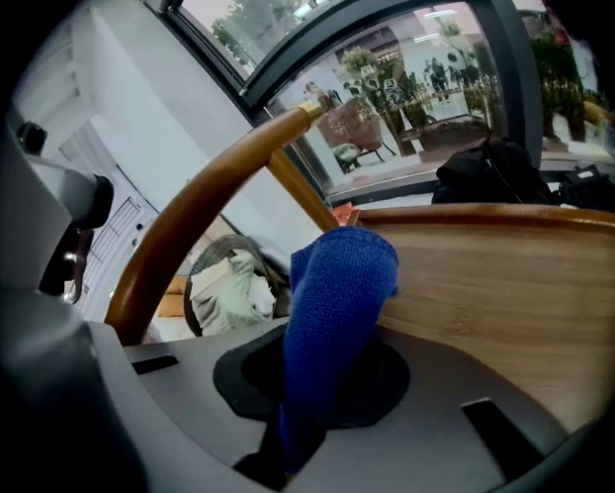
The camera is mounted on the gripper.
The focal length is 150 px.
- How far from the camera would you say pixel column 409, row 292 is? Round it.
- 9 centimeters
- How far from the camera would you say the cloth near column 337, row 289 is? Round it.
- 6 centimeters
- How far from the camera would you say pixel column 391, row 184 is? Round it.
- 54 centimeters
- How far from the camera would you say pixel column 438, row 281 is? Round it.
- 8 centimeters
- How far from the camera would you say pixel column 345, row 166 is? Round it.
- 112 centimeters
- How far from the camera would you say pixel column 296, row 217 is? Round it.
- 67 centimeters
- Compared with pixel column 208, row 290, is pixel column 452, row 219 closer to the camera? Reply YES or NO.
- YES
